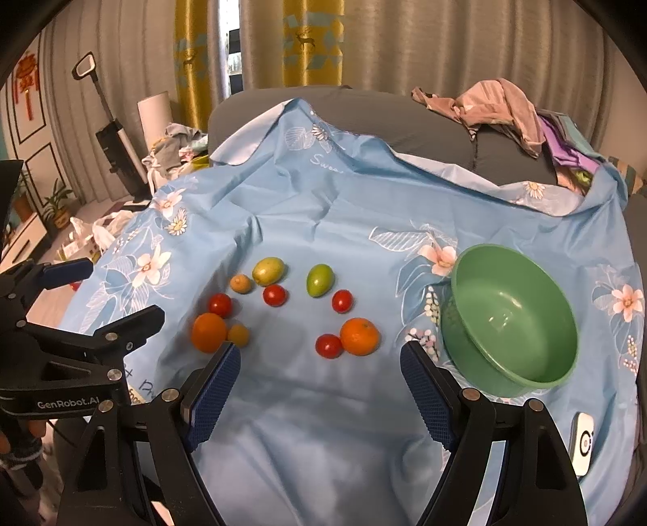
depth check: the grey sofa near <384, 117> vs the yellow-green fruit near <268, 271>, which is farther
the grey sofa
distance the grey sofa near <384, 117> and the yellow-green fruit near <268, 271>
49 centimetres
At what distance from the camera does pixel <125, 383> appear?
8 centimetres
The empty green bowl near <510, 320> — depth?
28 centimetres
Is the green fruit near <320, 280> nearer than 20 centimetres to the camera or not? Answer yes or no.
no
